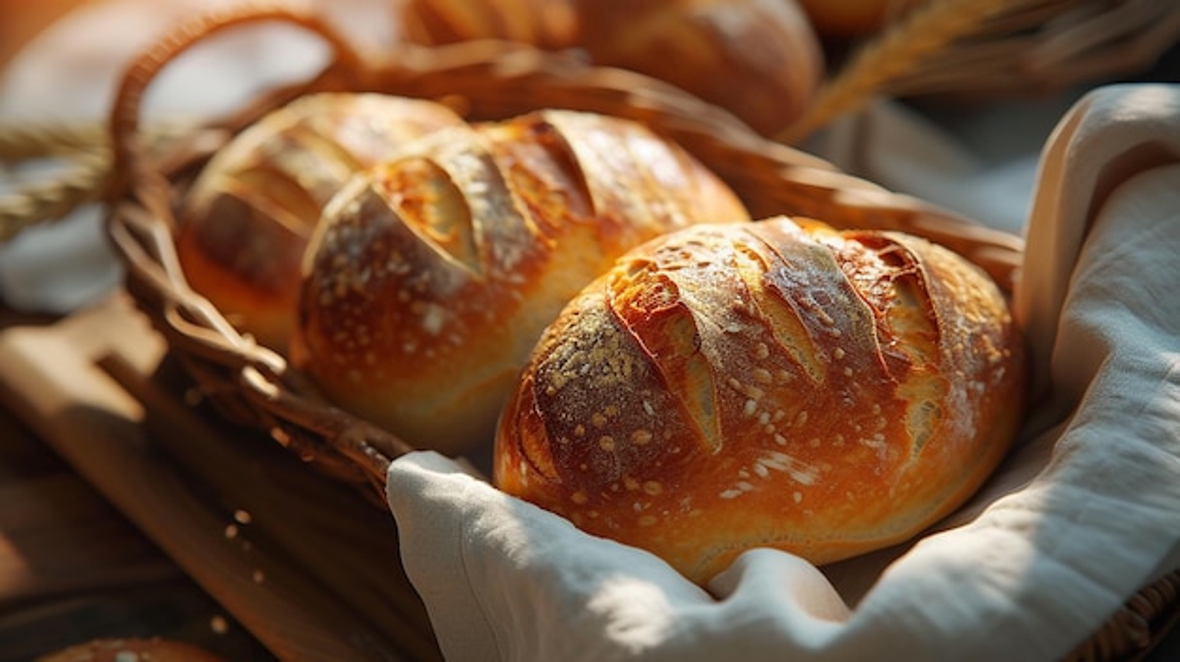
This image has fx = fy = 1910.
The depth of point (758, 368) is 0.519 meters.
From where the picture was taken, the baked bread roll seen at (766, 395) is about 0.517 meters away.
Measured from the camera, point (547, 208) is 0.612 meters away.
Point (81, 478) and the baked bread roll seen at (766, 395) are 0.286 meters apart.
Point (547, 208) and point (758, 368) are 0.121 meters apart.
